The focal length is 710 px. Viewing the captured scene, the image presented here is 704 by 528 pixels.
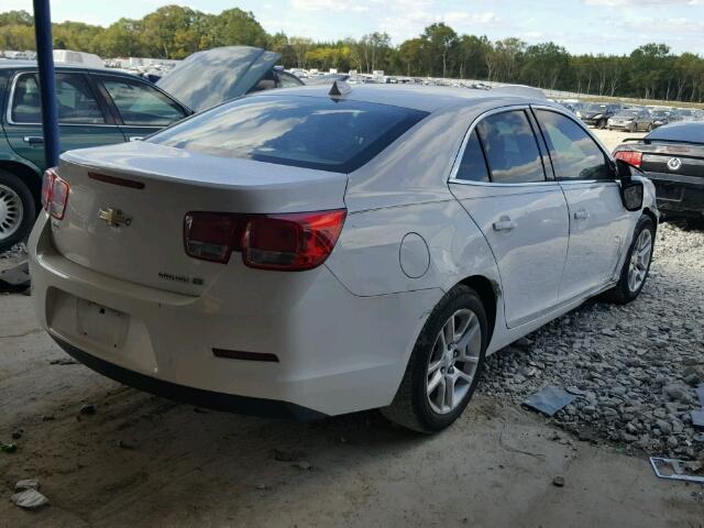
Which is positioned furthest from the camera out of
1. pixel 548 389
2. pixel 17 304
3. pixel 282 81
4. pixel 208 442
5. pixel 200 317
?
pixel 282 81

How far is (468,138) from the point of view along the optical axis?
3.57m

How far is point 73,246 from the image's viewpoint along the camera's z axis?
10.1 ft

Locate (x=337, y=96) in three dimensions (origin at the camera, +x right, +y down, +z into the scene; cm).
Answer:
(-8, -90, 384)

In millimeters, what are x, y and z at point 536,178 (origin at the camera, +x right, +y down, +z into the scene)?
(1063, -492, 4113)

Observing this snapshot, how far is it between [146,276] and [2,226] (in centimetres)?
455

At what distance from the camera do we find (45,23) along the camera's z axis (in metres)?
5.62

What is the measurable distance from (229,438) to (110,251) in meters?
1.10

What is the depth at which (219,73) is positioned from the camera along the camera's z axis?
10.1 metres

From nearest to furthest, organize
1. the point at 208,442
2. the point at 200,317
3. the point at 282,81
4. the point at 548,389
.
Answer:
the point at 200,317, the point at 208,442, the point at 548,389, the point at 282,81

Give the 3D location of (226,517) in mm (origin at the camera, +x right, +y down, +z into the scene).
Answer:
(-492, 991, 2787)

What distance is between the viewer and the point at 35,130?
6.64m

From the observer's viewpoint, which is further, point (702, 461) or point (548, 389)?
point (548, 389)

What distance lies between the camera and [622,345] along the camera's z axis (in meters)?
4.88

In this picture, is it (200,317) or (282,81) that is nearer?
(200,317)

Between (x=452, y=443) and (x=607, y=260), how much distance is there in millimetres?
2266

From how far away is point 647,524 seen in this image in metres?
2.90

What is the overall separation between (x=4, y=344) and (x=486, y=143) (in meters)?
3.19

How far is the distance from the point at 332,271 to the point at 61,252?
4.38 ft

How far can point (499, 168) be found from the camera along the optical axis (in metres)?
3.79

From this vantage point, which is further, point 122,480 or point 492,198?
point 492,198

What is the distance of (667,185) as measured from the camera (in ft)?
29.2

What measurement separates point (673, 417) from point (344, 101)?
7.97 ft
